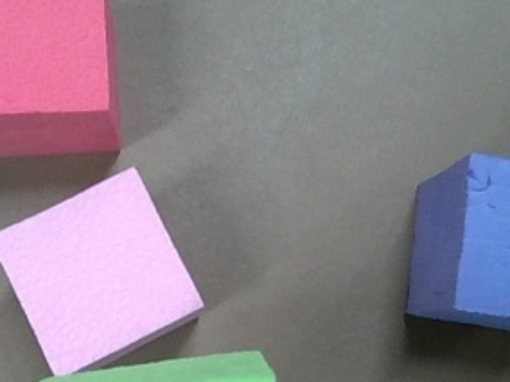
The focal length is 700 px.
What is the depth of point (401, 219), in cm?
32.6
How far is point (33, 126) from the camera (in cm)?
28.4
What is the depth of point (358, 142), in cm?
33.0
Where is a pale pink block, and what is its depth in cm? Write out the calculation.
Pixel: (103, 282)
Endpoints: (62, 203), (133, 348)
Size in pixels = sqrt((133 - 62)^2 + (348 - 203)^2) = 161 px
Physical size ≈ 6.0 cm
Depth = focal length * physical size / size in pixels = 700 * 6.0 / 161 = 26.1 cm
